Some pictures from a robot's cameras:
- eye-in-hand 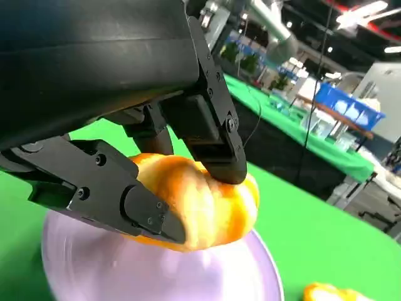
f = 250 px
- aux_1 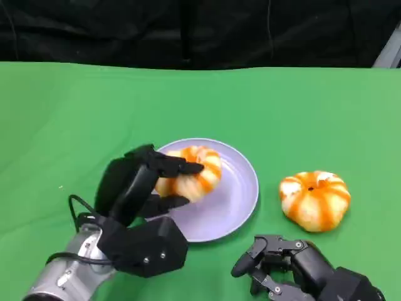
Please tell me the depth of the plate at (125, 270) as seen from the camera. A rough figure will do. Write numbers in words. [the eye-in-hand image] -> eighteen centimetres
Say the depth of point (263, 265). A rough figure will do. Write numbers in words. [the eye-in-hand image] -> twenty-three centimetres
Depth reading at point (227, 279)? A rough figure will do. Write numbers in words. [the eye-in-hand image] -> twenty-one centimetres
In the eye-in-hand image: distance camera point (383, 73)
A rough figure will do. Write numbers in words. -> one hundred twenty-seven centimetres
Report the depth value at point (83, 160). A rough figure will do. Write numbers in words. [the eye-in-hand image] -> eight centimetres
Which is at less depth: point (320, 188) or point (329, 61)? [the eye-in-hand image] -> point (320, 188)
